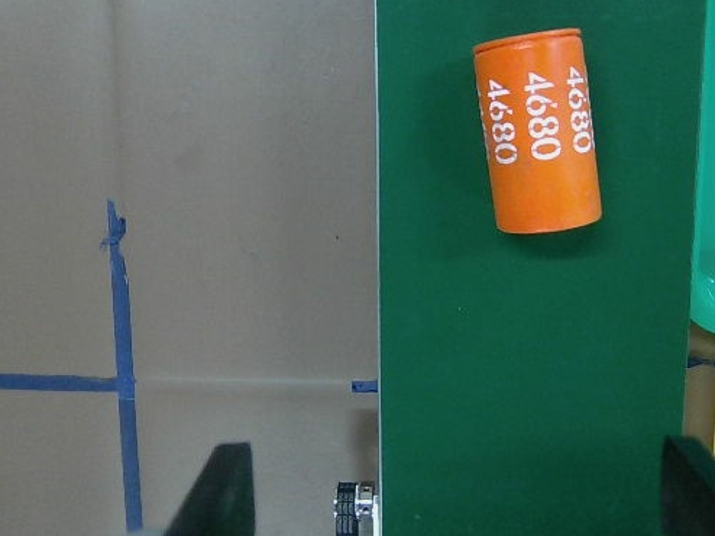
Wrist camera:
Operator: Along the tool's pointing axis, how far past the tip is the orange cylinder near [534, 100]? Tell me briefly.
Robot: Roughly 12.3 cm ahead of the tips.
Operator: In the end effector's frame, where vertically is the orange cylinder near [534, 100] compared with the gripper's line of pointing? Answer in a sentence.
Robot: Move 9.4 cm up.
Operator: What lateral offset do the fingertips have to make up to be aligned with the orange cylinder near [534, 100]? Tell me briefly.
Robot: Something like 4.1 cm right.
